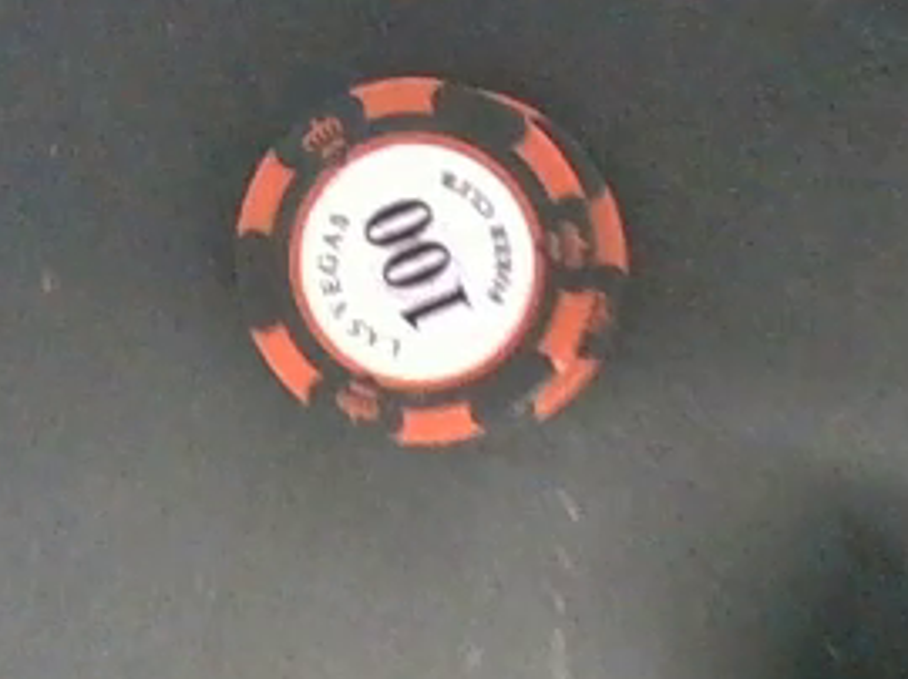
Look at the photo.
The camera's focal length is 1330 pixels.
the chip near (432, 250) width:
4.3 centimeters.
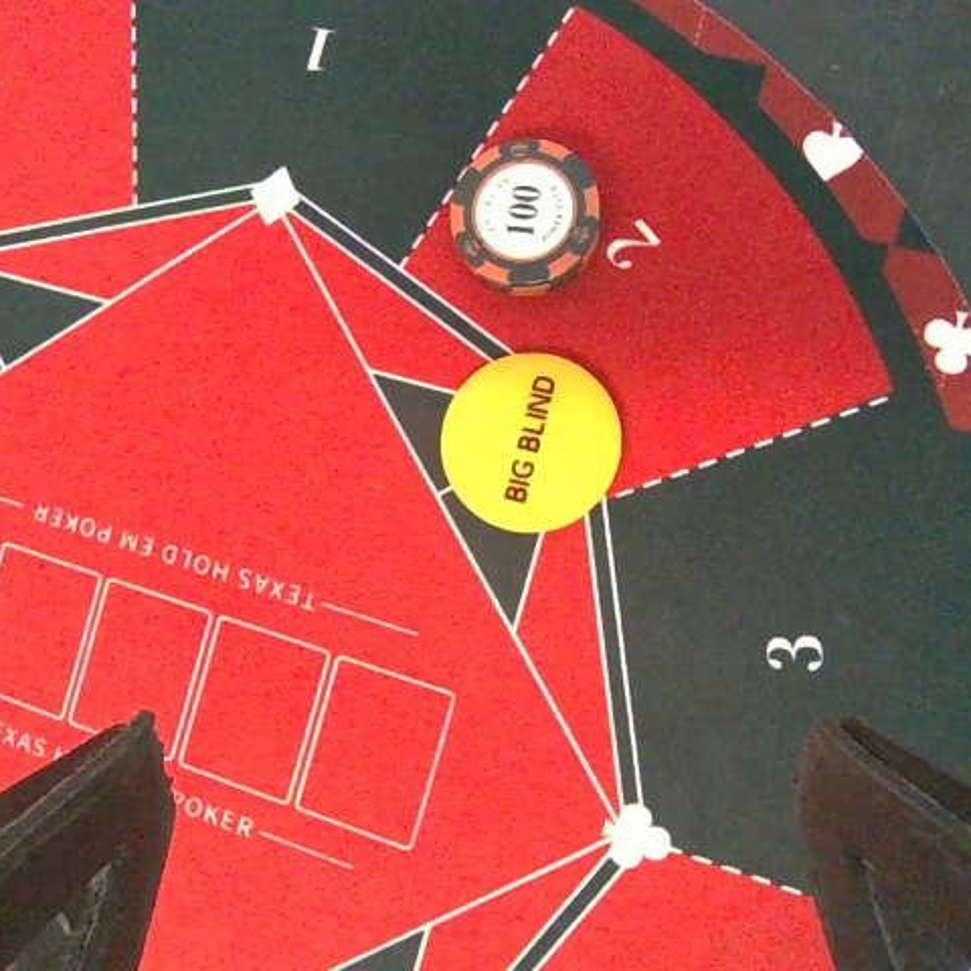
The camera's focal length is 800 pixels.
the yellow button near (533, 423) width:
4.8 centimeters.
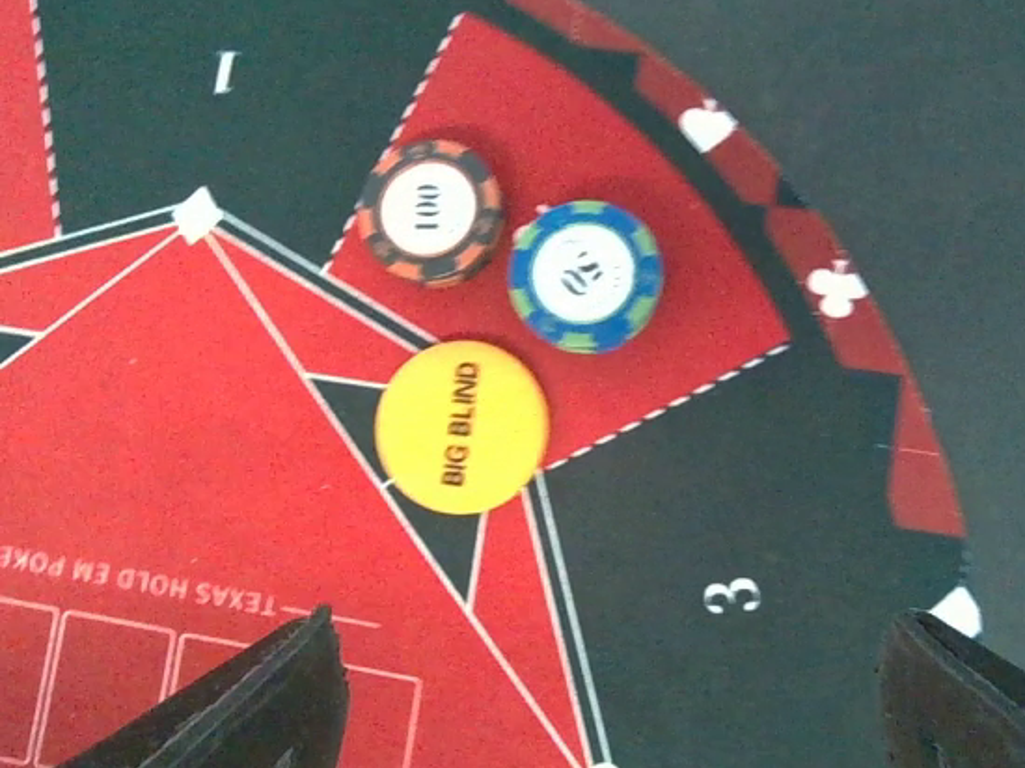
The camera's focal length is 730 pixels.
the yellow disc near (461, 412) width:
4.8 centimeters.
